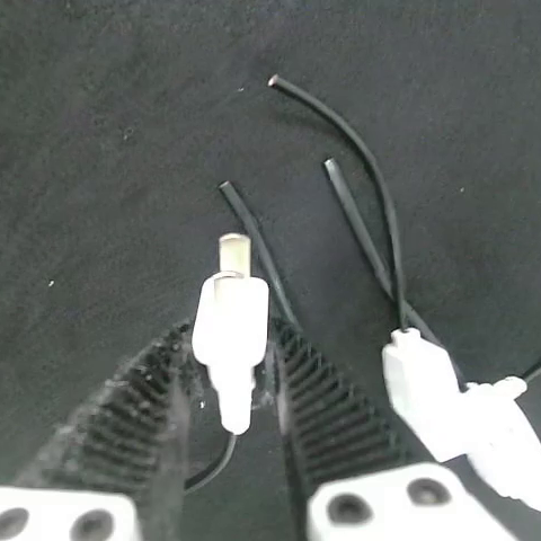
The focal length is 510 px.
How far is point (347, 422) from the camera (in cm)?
9.5
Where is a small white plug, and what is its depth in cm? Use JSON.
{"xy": [230, 327], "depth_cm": 12.1}
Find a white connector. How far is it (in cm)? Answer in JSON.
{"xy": [424, 389], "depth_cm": 21.3}
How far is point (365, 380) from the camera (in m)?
0.23
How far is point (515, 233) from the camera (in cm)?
24.0
